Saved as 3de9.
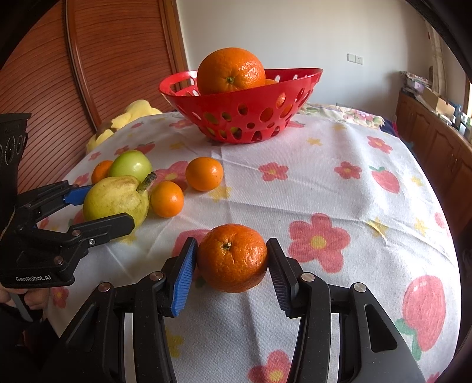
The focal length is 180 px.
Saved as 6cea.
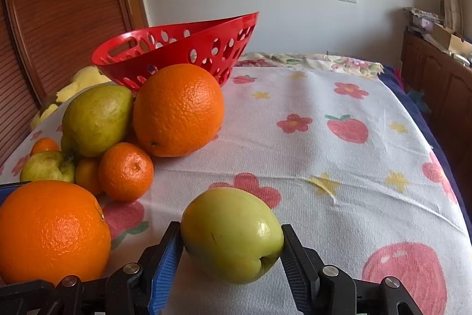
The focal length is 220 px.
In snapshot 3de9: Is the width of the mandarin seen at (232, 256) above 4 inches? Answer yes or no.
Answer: no
